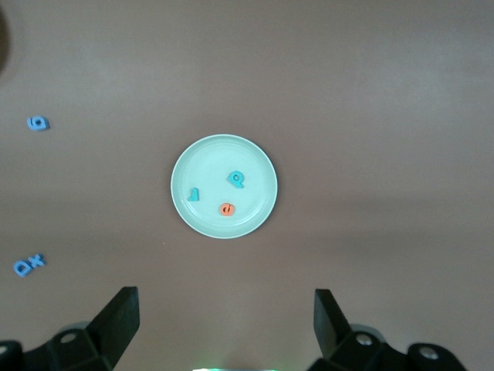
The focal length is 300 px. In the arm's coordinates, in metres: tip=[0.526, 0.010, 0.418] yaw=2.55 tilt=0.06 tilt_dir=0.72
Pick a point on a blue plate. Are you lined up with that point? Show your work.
Blue plate: at (224, 175)
Spot straight below the gripper: (244, 180)
Error right in the picture ≈ -0.039 m
Error up in the picture ≈ 0.009 m
Picture right, in the arm's axes = (cos(yaw), sin(yaw)) = (cos(2.55), sin(2.55)) = (-0.830, 0.558)
Picture up, in the arm's axes = (-sin(yaw), cos(yaw)) = (-0.558, -0.830)
Move = error right × picture right + error up × picture up = -0.039 × (-0.830, 0.558) + 0.009 × (-0.558, -0.830) = (0.027, -0.029) m
Target = tip + move = (0.526, 0.010) + (0.027, -0.029) = (0.553, -0.019) m
Distance to move = √(0.027² + (-0.029)²) = 0.040 m
Lined up (within 0.02 m)? 0.040 ≥ 0.02, so no
